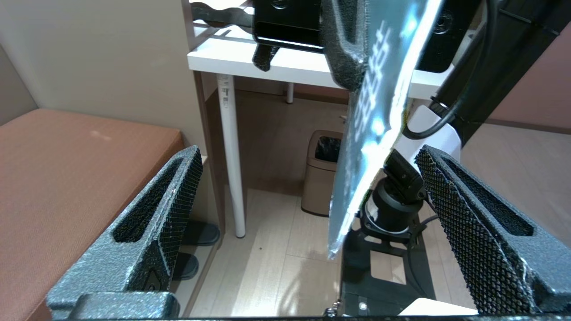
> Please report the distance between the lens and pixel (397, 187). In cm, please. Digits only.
47.2
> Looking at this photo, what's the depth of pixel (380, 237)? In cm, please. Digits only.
51.8
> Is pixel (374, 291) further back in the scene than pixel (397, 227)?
no
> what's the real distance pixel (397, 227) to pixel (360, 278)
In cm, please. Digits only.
12.0
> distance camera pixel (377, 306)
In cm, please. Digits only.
41.6
